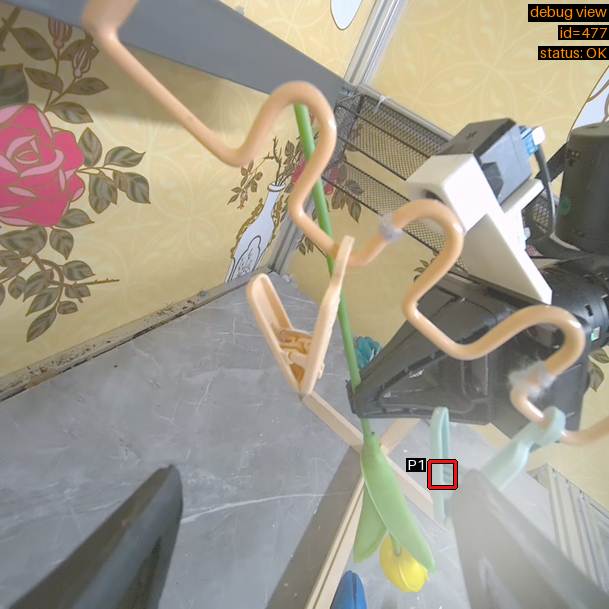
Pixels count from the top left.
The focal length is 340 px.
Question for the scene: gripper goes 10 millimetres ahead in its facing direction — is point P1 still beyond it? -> Yes
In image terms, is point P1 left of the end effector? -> No
